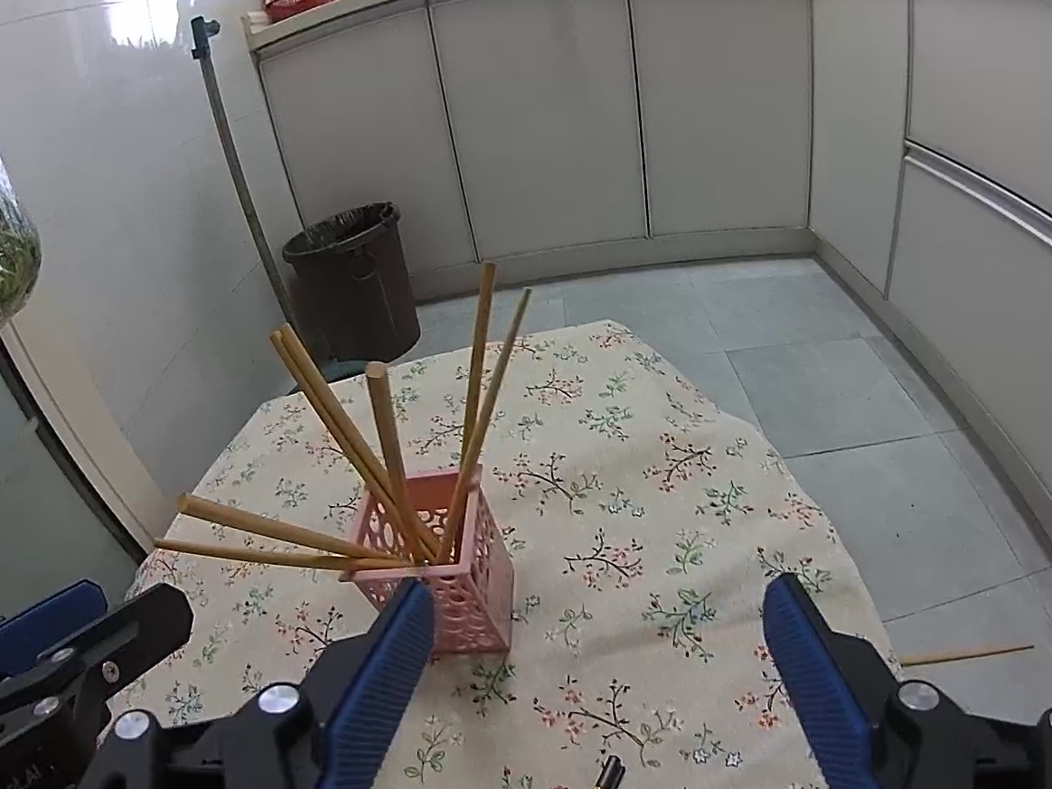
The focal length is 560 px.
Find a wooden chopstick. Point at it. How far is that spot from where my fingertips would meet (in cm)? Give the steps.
Where the fingertips would meet: pixel (604, 598), depth ~ 12.9 cm
Wooden chopstick: pixel (492, 269), depth ~ 29.5 cm
Ahead = object depth - fingertip depth = 29.5 - 12.9 = 16.6 cm
Right of the fingertips ~ -6.1 cm
Down from the fingertips ~ -13.4 cm
Straight-line distance = sqrt(ahead**2 + right**2 + down**2) = sqrt(16.6**2 + (-6.1)**2 + (-13.4)**2) = 22.2 cm
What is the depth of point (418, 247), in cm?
119.7
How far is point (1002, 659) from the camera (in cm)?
50.7
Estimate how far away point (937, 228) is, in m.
0.732
